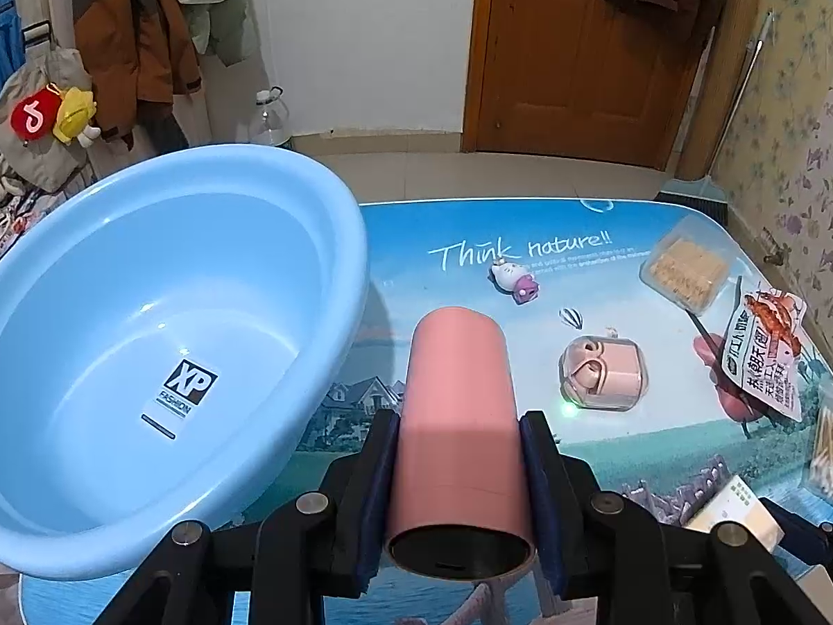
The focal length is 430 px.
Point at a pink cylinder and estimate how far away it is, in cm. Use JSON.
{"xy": [458, 398], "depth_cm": 10.9}
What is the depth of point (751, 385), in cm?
23.3
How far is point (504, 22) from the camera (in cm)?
122.5
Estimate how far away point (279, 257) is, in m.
0.229
